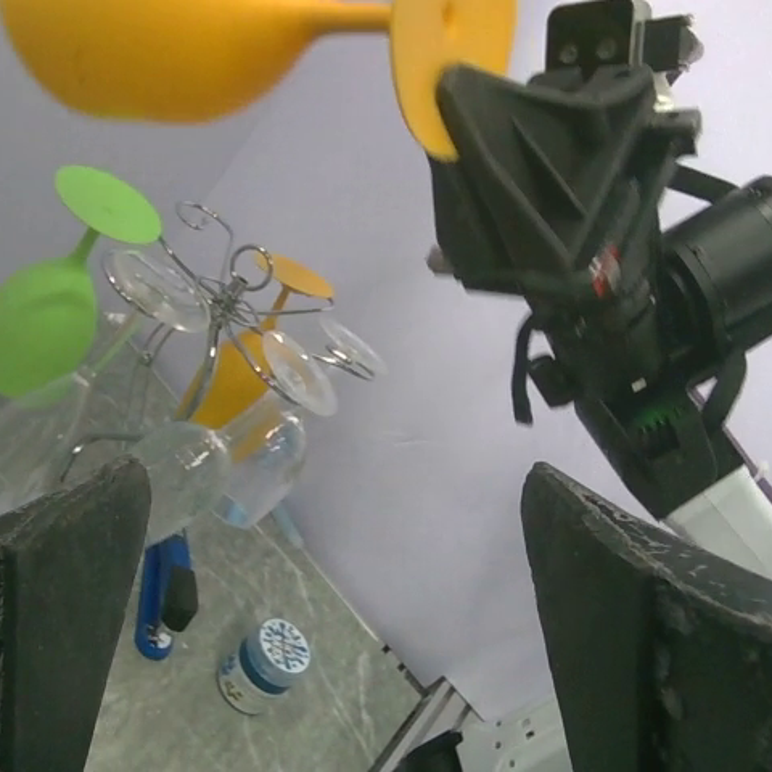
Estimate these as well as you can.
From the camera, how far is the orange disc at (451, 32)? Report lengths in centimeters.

19.5

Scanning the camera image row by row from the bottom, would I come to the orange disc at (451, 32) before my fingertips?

no

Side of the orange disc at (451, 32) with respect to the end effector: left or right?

right

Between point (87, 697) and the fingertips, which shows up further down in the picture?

point (87, 697)

